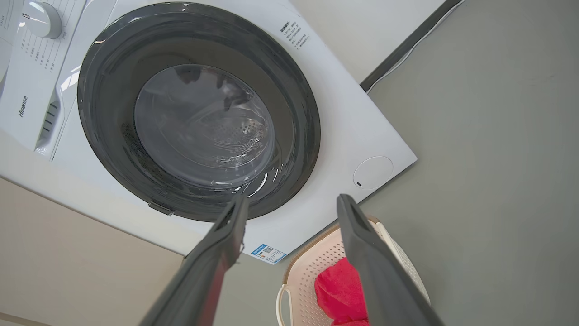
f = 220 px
Tell me the distance from the viewpoint to the surface at 134,182. Report lengths in centimetres. Number only. -> 49.2
For this image, determine the depth of the surface at 106,301. Report lengths in centimetres. Number only. -> 88.0
What's the distance from my viewpoint to the surface at 271,279 (centimetres)? Number only. -> 76.8
For the surface at 108,35 and the surface at 432,281, whose distance to the camera is larger? -> surface at 432,281
